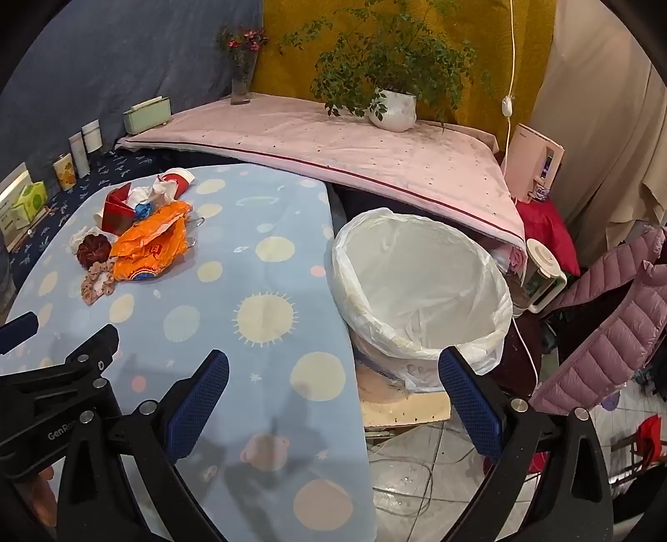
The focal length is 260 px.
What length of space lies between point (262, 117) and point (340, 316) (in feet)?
2.558

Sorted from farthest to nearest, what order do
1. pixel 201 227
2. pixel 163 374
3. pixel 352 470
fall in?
pixel 201 227
pixel 163 374
pixel 352 470

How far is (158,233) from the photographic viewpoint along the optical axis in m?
0.278

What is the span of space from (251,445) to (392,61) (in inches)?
37.86

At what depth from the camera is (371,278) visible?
451 millimetres

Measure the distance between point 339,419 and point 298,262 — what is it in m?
0.193

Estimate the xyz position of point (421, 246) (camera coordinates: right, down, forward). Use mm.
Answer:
(146, -57, 420)

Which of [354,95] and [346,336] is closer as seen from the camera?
[346,336]

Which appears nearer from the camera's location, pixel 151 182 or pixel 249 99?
pixel 151 182

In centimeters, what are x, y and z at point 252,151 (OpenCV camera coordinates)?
(-18.6, -28.9, 50.7)

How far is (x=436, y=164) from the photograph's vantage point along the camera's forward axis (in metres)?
0.555

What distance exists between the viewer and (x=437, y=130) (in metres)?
0.825

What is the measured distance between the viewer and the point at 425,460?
2.438ft

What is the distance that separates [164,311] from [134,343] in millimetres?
55

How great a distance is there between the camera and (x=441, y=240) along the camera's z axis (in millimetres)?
401

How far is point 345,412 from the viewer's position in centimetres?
20.5

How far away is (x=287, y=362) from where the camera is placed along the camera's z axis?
0.232 meters

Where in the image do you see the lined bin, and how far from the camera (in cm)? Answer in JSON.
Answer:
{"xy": [421, 292], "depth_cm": 47.7}
